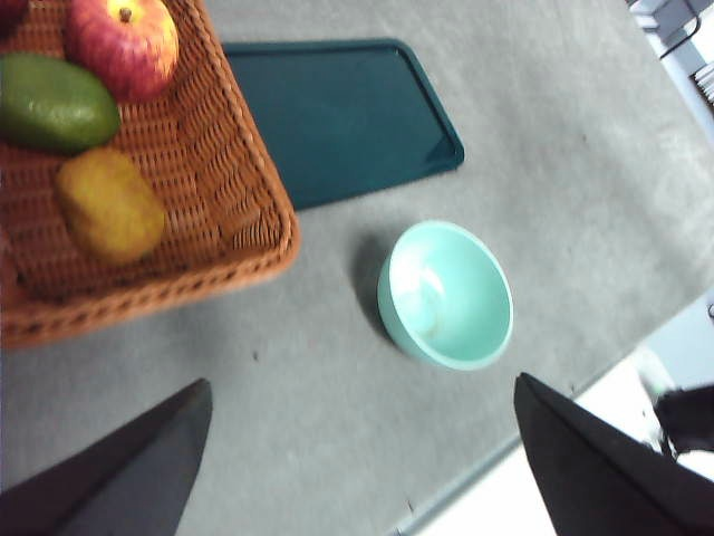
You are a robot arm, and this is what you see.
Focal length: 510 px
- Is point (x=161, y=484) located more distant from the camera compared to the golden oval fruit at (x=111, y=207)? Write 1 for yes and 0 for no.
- 0
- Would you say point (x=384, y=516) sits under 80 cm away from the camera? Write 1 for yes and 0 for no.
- 1
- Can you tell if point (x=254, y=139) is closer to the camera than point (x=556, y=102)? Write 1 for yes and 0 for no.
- 1
